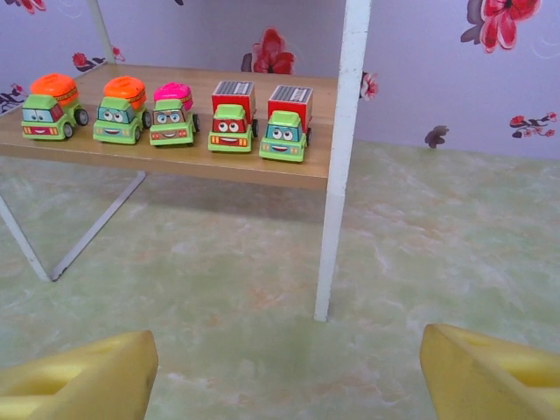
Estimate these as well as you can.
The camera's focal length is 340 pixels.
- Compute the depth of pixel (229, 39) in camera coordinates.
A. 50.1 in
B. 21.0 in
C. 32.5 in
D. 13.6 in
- B
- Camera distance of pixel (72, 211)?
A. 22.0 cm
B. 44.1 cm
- B
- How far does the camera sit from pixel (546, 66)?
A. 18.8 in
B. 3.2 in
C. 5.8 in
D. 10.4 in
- A
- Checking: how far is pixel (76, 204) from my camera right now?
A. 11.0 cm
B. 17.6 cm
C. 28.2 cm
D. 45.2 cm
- D
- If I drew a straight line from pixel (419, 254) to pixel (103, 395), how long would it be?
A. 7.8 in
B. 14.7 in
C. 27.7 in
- B
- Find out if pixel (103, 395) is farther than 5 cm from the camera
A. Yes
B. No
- A
